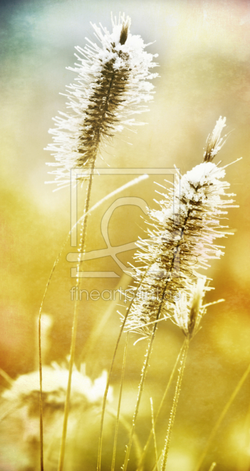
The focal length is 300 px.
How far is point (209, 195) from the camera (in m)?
0.09
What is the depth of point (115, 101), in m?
0.09
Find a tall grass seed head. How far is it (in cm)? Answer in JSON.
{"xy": [102, 96], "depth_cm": 9.1}
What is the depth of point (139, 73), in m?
0.10
